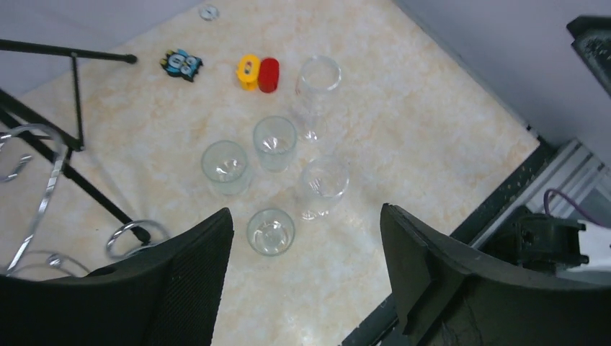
grip width for the blue owl toy (meters) = 0.07
the blue owl toy vs the black tripod farther = blue owl toy
range the black tripod near <16, 108> to the blue owl toy near <181, 64> (meters) = 0.27
